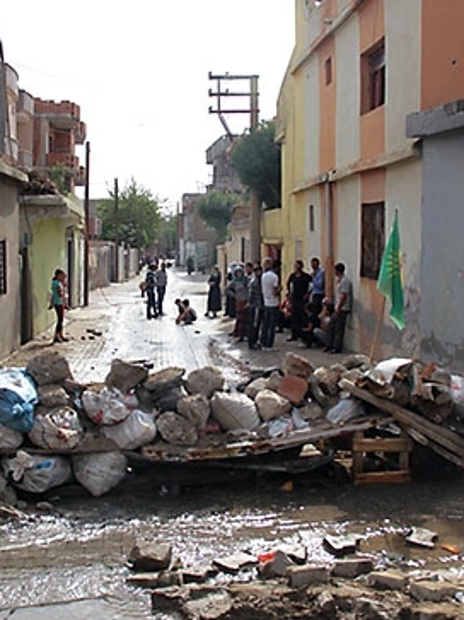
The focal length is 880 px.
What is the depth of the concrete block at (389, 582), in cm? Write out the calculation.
Opposite edges: (366, 580), (408, 582)
Real span ≈ 21.7 cm
Span in pixels = √((408 - 366)² + (582 - 580)²) = 42 px
Distance from the camera = focal length × real span / span in pixels = 880 × 21.7 / 42 = 454.7 cm
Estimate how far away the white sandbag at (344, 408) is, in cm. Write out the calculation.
Opposite edges: (325, 418), (361, 403)
Real span ≈ 30.9 cm
Span in pixels = √((361 - 325)² + (418 - 403)²) = 39 px
Distance from the camera = focal length × real span / span in pixels = 880 × 30.9 / 39 = 697.2 cm
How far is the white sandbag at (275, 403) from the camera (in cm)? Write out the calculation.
Opposite edges: (258, 415), (290, 403)
Real span ≈ 27.7 cm
Span in pixels = √((290 - 258)² + (415 - 403)²) = 34 px
Distance from the camera = focal length × real span / span in pixels = 880 × 27.7 / 34 = 716.9 cm
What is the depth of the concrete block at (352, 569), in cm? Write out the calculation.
Opposite edges: (330, 569), (374, 566)
Real span ≈ 23.8 cm
Span in pixels = √((374 - 330)² + (569 - 566)²) = 44 px
Distance from the camera = focal length × real span / span in pixels = 880 × 23.8 / 44 = 476.0 cm
